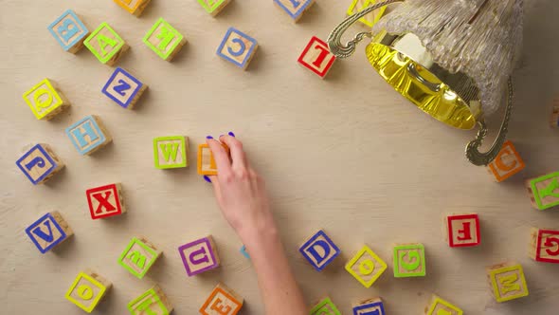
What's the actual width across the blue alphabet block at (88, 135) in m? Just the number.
0.051
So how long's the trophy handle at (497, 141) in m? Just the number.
0.101
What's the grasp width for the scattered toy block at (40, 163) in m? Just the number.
0.052
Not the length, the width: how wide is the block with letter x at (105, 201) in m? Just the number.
0.047
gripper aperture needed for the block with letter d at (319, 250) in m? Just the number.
0.044
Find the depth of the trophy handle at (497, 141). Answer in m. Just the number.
0.642
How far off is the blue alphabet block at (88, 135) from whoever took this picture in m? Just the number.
0.781
